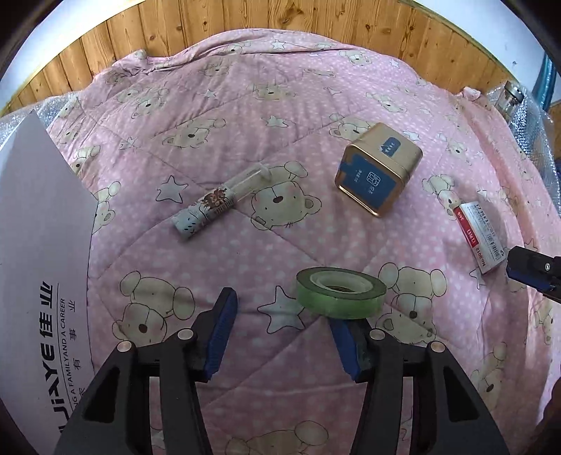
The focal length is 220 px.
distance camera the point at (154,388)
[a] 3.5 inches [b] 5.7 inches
a
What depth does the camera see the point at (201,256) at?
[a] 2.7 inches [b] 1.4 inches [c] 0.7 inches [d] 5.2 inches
d
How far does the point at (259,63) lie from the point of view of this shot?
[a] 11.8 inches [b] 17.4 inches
a
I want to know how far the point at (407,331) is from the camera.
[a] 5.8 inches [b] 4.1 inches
b
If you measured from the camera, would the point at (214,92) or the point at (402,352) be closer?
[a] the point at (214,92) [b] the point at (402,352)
b
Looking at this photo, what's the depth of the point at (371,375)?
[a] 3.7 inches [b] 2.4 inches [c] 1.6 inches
b
